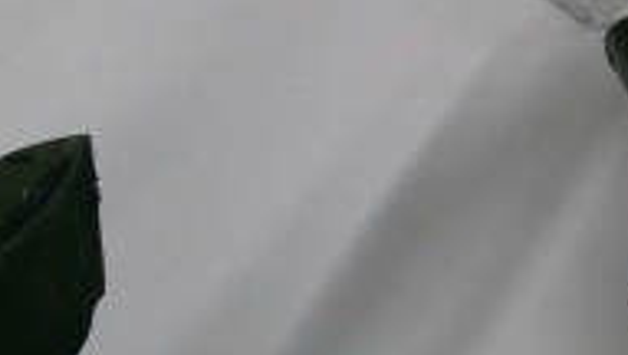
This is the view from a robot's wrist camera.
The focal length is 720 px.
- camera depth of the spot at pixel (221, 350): 24.4 cm
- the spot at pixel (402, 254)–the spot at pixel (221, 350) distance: 7.6 cm
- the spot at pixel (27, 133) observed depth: 27.1 cm
